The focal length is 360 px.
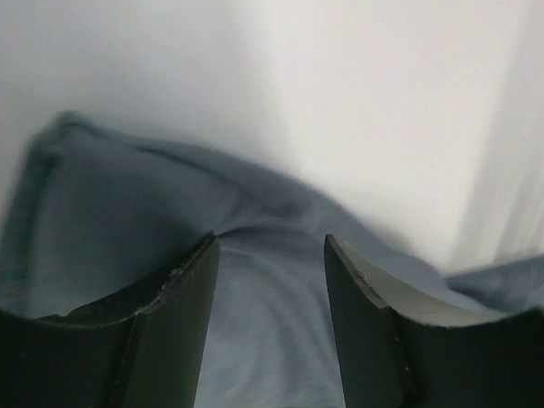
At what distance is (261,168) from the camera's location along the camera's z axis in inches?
5.69

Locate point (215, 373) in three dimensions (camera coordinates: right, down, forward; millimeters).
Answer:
(-29, 86, 182)

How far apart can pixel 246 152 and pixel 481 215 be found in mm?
188

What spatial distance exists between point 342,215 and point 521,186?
6.52 inches

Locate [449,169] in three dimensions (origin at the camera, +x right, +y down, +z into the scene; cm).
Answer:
(10.2, -2.0, 20.6)

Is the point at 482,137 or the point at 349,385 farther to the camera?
the point at 482,137

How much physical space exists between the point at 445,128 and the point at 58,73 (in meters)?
0.178

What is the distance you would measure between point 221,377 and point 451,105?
18.5cm

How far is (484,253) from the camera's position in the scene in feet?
0.876

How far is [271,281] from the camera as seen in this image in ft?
0.573

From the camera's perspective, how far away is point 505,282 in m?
0.301

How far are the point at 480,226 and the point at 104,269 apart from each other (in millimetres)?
238

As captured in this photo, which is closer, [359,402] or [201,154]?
[359,402]

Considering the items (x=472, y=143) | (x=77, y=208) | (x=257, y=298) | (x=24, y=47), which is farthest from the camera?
(x=472, y=143)

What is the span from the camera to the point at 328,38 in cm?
13.6

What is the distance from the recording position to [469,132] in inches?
7.94

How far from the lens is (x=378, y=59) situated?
15.1 cm

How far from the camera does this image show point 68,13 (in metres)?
0.095

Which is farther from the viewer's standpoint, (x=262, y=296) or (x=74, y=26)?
(x=262, y=296)

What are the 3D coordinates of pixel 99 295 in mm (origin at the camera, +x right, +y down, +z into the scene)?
(-63, 34, 131)

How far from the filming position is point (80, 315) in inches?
2.74

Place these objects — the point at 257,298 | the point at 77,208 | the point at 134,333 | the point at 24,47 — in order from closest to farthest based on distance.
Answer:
1. the point at 134,333
2. the point at 24,47
3. the point at 77,208
4. the point at 257,298

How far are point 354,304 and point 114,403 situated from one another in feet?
0.206
